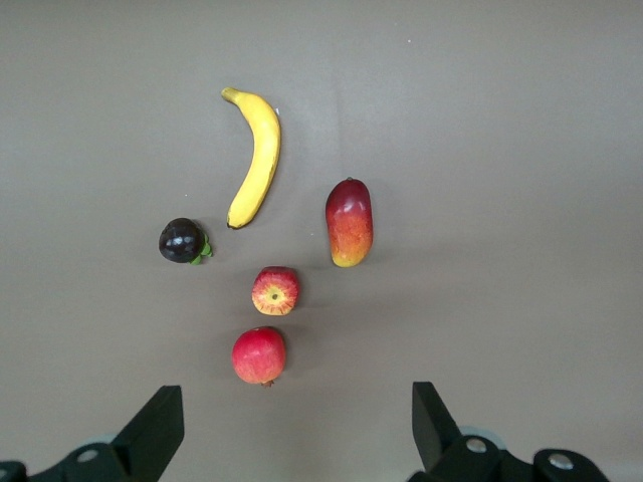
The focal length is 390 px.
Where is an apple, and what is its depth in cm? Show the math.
Location: (275, 288)
Edges: (275, 266), (275, 314)
Apparent size = 314 − 266 = 48 px
True size ≈ 6.5 cm
Distance = focal length × true size ÷ apparent size = 390 × 6.5 ÷ 48 = 52.8 cm
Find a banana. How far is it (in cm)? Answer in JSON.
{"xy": [262, 119], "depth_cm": 50.5}
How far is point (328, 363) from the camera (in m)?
0.606
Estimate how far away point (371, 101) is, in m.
0.536
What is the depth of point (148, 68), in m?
0.527
